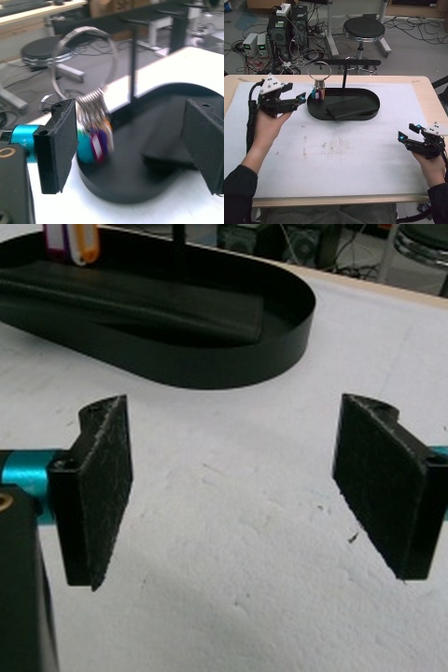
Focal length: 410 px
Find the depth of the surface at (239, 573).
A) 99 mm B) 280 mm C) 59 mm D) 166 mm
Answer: D
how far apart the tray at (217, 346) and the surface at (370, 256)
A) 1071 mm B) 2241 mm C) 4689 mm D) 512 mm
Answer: B
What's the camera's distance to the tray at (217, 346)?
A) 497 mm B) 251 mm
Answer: B
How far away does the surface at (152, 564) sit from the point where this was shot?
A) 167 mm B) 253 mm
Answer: A
